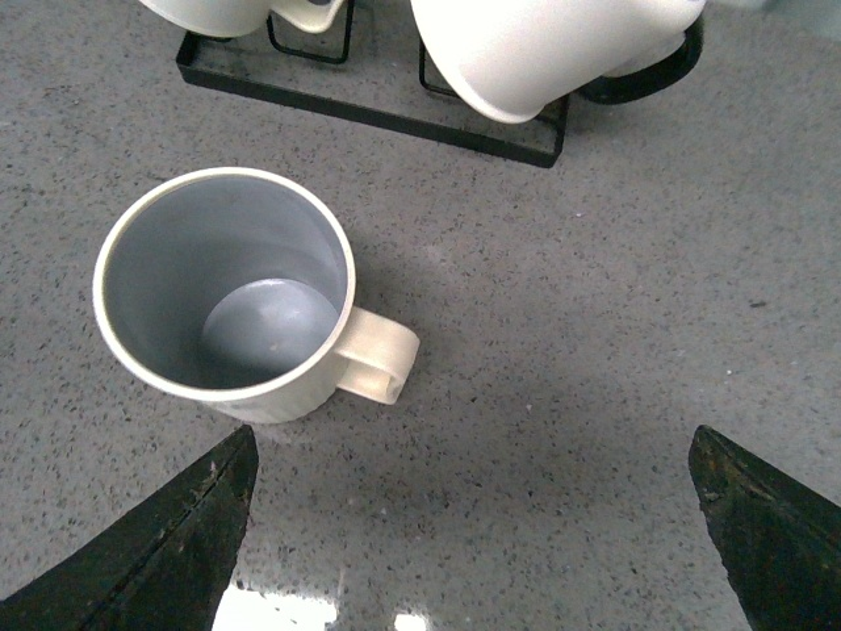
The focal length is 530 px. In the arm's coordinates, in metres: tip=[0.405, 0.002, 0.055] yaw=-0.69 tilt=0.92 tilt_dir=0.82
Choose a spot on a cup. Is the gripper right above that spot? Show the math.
Cup: pixel (230, 293)
Where the gripper would land: (406, 498)
Gap right in the picture ≈ -0.093 m
Gap up in the picture ≈ 0.097 m
Picture right, in the arm's axes = (cos(yaw), sin(yaw)) = (cos(-0.69), sin(-0.69)) = (0.771, -0.637)
Picture up, in the arm's axes = (-sin(yaw), cos(yaw)) = (0.637, 0.771)
Move = gap right × picture right + gap up × picture up = -0.093 × (0.771, -0.637) + 0.097 × (0.637, 0.771) = (-0.010, 0.134) m
Goal = tip + move = (0.405, 0.002) + (-0.010, 0.134) = (0.395, 0.136) m
Length of the move = √((-0.010)² + 0.134²) = 0.134 m
Lined up (within 0.02 m)? 0.134 ≥ 0.02, so no
